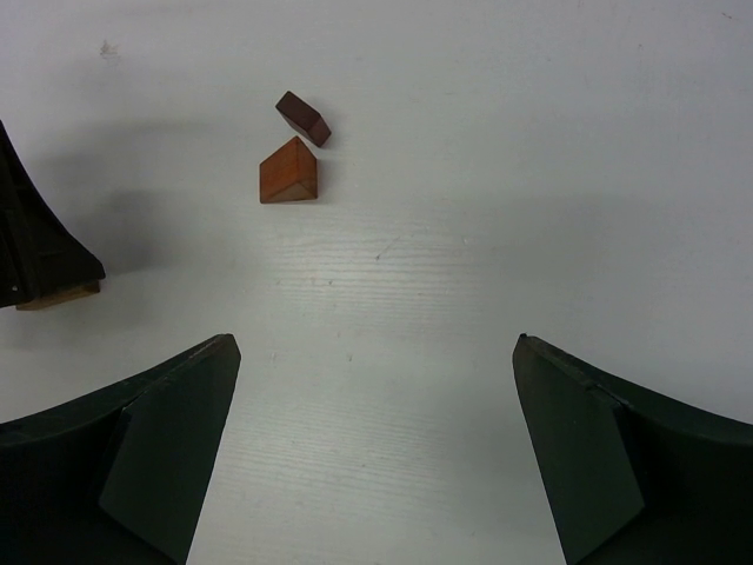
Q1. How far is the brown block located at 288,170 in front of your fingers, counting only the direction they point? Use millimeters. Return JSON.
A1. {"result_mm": 157}

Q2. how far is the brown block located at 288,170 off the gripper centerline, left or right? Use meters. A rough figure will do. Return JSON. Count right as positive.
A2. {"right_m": -0.05}

